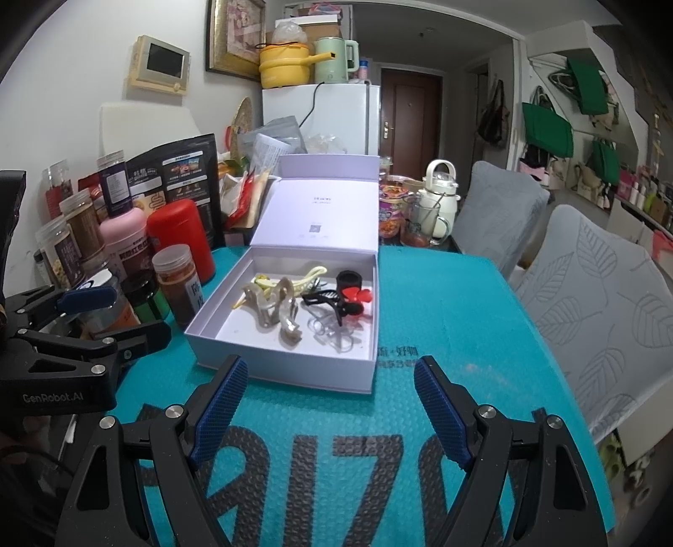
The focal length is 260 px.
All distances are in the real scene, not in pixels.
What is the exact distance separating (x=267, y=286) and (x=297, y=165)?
0.31 meters

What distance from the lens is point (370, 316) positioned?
36.9 cm

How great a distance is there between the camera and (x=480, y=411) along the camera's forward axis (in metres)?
0.07

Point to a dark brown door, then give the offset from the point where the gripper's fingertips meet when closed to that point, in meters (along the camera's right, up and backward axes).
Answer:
[410, 117], offset (1.171, 2.524, -2.956)

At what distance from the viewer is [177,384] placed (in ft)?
0.88

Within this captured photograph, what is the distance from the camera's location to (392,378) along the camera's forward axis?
11.25 inches

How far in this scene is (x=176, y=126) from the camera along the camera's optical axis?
51.6cm

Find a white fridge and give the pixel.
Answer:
(332, 117)

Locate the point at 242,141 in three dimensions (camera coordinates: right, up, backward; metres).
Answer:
(-0.260, 0.429, -0.647)

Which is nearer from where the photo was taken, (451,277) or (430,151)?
(451,277)

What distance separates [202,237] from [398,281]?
0.36 meters

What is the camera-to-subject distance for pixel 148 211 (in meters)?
0.40

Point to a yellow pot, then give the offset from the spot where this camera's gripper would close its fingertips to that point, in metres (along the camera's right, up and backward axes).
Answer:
(282, 66), offset (-0.201, 0.935, -0.629)

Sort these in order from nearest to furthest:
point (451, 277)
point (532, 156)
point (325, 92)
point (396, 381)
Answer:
point (396, 381) < point (451, 277) < point (325, 92) < point (532, 156)

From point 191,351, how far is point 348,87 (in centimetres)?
108.4

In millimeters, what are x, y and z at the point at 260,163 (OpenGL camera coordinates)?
(-187, 328, -617)

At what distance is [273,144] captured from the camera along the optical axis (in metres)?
0.59

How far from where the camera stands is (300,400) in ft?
0.86

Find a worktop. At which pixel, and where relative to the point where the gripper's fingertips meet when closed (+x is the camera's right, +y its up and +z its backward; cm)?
(484, 336), offset (22.5, -3.7, -19.9)

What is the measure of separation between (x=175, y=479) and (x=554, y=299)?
1.973 ft

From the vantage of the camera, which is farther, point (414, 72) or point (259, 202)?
point (414, 72)
